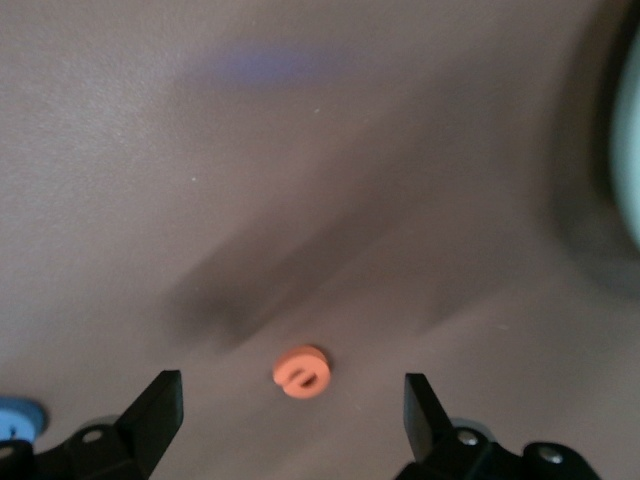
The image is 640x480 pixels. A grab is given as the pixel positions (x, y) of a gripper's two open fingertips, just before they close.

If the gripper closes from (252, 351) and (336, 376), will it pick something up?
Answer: No

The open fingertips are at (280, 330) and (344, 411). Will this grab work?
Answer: No

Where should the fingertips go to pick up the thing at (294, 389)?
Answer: [[251, 379], [349, 362]]

